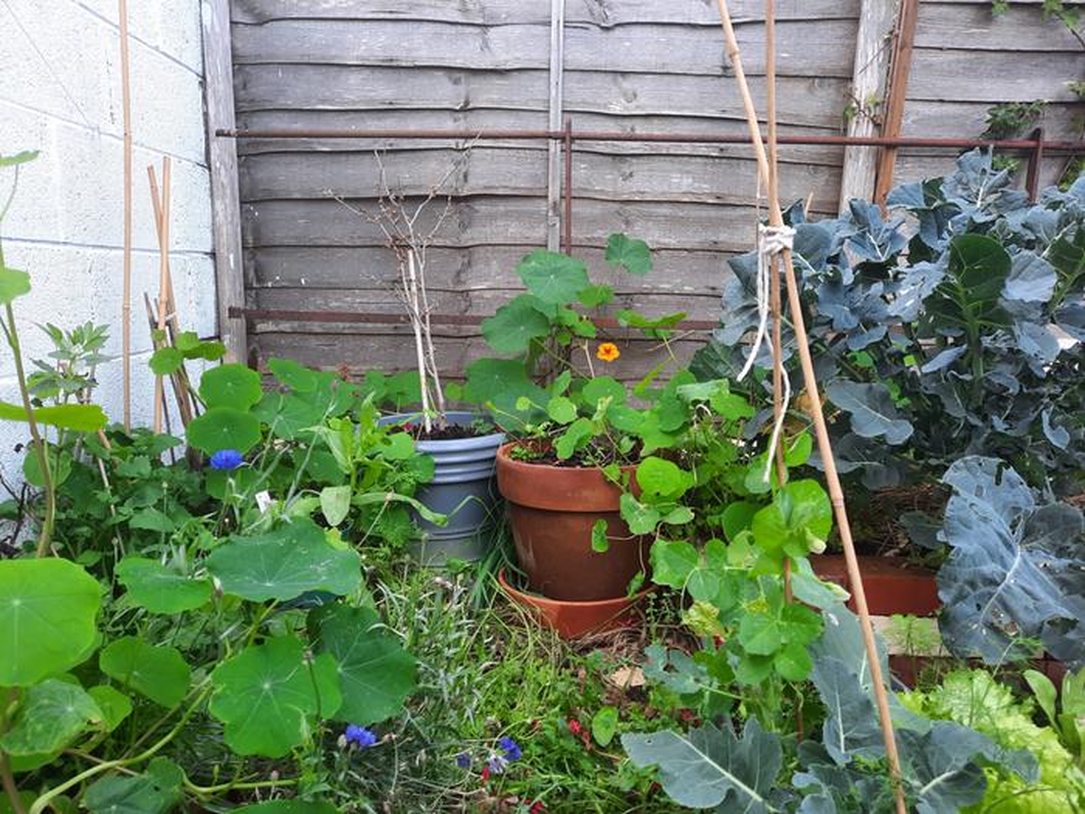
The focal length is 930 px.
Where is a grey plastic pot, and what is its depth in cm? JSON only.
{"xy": [458, 493], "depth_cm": 232.5}
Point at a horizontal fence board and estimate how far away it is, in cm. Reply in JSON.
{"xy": [535, 48], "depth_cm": 275.5}
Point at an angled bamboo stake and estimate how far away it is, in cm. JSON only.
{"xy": [163, 267], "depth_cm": 216.1}
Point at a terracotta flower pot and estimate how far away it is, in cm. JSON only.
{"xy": [568, 531], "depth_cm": 214.1}
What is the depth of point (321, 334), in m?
2.906
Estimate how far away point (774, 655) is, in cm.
135.3
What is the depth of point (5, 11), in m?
1.852
